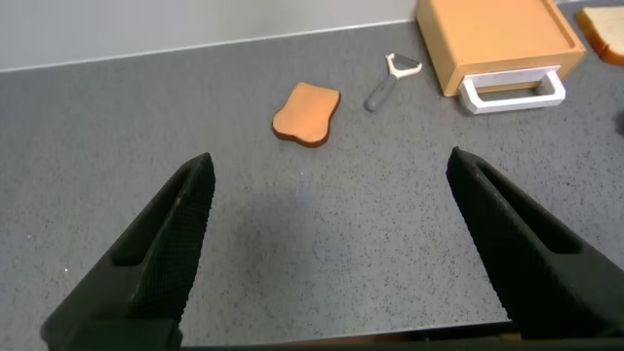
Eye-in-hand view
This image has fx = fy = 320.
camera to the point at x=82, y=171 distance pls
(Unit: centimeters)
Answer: roughly 53.4 centimeters
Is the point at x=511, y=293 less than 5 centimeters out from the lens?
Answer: nope
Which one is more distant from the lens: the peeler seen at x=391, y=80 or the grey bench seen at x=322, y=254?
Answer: the peeler
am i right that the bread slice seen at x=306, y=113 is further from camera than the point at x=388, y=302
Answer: yep
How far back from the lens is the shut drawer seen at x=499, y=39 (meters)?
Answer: roughly 0.497 meters
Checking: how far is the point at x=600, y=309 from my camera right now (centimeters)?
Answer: roughly 6.0 centimeters
